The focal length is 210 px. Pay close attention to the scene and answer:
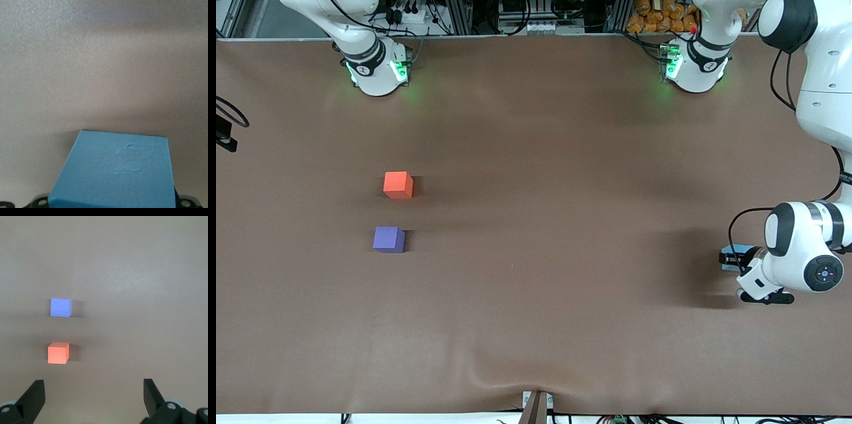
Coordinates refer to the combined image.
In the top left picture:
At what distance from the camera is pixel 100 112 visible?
14.0 centimetres

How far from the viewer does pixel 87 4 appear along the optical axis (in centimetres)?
11.5

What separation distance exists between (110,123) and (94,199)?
52 mm

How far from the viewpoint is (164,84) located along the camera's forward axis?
0.411 feet

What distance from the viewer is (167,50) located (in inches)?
4.61

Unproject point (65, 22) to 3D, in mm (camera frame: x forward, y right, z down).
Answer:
(121, -21, -45)

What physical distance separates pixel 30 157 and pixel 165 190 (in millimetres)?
105

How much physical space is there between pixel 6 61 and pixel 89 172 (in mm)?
83

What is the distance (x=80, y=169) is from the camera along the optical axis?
12.1cm

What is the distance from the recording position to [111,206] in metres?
0.102

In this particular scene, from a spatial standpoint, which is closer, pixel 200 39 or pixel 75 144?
pixel 200 39

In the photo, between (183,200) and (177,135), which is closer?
(183,200)

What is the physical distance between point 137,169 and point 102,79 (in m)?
0.058

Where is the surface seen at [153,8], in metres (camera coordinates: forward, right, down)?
(0.110, 0.026, -0.050)

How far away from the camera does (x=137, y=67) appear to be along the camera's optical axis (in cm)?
12.4

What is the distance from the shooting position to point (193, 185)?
0.153 meters
